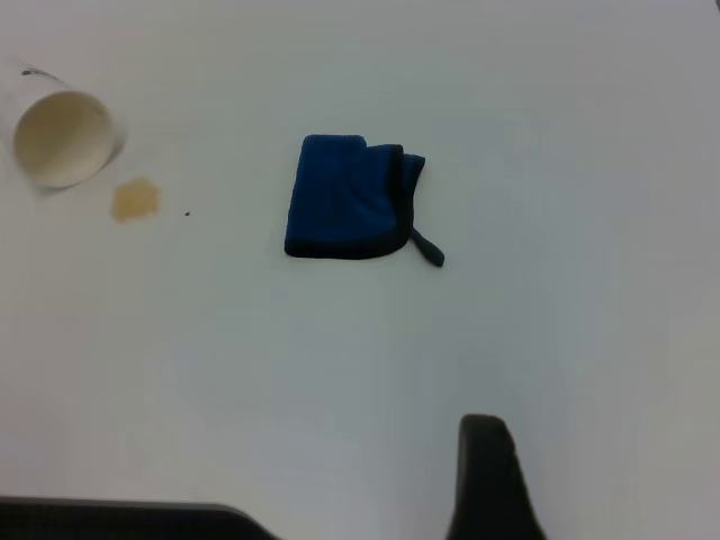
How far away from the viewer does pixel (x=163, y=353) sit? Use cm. Depth: 51.8 cm.
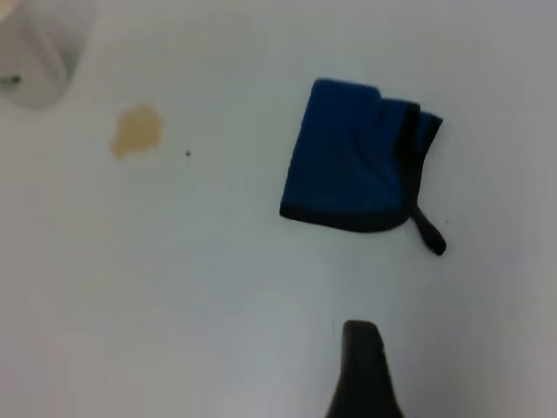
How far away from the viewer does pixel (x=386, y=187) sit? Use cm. Depth: 41.5 cm.
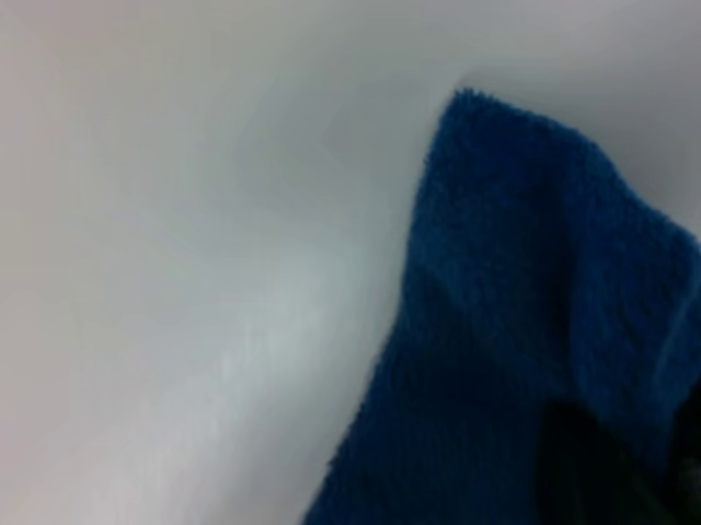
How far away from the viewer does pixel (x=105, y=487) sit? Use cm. Depth: 13.7 cm.
